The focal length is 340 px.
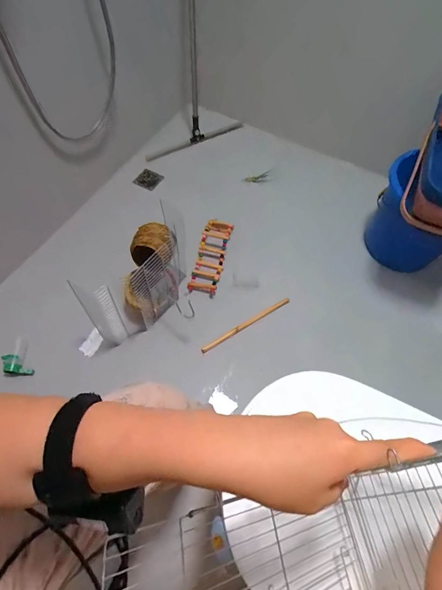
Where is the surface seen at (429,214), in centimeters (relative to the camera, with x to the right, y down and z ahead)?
(54.7, -21.2, 89.5)

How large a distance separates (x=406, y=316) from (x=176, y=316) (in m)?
0.81

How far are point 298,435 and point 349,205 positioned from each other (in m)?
1.27

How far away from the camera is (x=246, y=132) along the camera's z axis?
1424 millimetres

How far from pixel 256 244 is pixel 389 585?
3.554 ft

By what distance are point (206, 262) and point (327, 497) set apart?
1.00 meters

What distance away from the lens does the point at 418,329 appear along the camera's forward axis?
119.0 centimetres

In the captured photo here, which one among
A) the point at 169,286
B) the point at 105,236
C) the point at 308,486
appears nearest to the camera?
the point at 308,486

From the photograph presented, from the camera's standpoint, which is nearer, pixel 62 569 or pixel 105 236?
pixel 62 569

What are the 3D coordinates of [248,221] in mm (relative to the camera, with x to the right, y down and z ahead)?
(109, -293, 1353)

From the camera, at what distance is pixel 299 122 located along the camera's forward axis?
156.4 cm

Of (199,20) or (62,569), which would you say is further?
(199,20)

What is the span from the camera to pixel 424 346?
117.8 cm

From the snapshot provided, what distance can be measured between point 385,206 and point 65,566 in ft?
4.03

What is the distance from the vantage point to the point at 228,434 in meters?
0.23

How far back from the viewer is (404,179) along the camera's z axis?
107.7 centimetres

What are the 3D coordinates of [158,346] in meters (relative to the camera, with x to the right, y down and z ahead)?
(-0.216, 0.180, 1.183)

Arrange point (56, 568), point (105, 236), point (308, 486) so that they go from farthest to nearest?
point (105, 236) > point (56, 568) > point (308, 486)

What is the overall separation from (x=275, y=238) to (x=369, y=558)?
1.06 metres

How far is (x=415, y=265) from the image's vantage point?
118.6 centimetres

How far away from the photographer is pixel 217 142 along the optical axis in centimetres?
141.2

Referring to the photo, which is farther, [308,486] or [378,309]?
[378,309]

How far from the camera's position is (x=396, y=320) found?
47.87 inches
